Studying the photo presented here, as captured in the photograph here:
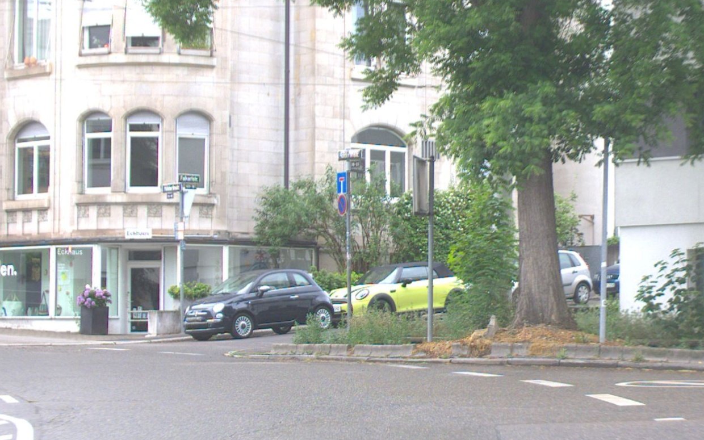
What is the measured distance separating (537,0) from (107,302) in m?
23.1

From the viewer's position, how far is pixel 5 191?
5421cm

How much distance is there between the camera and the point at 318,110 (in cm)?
5246

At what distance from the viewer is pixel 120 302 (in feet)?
160

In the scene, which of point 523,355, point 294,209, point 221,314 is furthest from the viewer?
point 294,209

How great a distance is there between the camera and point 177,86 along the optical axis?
165 ft

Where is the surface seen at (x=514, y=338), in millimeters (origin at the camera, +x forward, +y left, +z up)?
(27988, -2348, -1689)

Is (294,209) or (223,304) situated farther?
(294,209)

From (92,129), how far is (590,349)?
26.0 metres

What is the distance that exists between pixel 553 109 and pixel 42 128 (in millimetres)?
29327

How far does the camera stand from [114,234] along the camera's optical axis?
4994 cm

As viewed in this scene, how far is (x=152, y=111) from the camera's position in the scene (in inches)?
1981

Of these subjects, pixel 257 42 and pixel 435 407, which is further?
pixel 257 42

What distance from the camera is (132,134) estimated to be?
5021cm

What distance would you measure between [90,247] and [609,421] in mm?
34521

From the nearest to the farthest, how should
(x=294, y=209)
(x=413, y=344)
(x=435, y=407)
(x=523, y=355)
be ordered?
1. (x=435, y=407)
2. (x=523, y=355)
3. (x=413, y=344)
4. (x=294, y=209)

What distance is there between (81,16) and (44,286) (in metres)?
7.51

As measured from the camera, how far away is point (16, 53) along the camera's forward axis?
54065 mm

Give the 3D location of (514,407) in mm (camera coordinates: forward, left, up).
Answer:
(17926, -1497, -1724)

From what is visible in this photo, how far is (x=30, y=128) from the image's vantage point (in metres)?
53.5

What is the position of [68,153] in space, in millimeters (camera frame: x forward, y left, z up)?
(52012, 7526, 1759)

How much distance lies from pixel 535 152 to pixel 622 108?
1327 mm

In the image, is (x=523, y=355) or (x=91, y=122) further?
(x=91, y=122)
